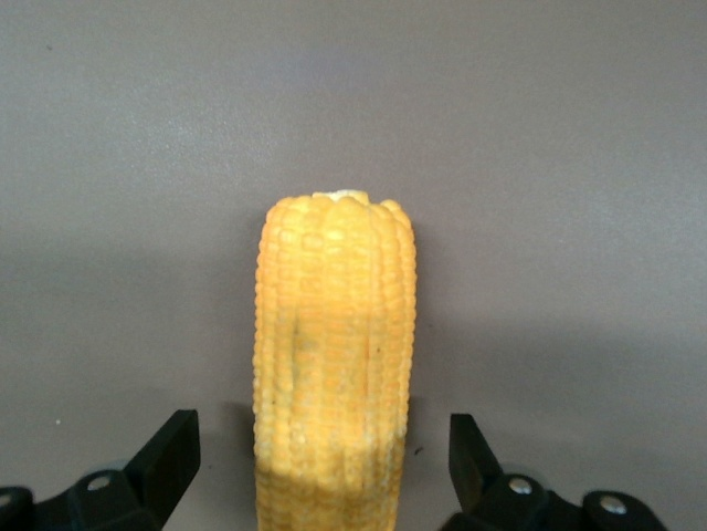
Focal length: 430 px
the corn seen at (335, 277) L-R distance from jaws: right: 0.5 centimetres
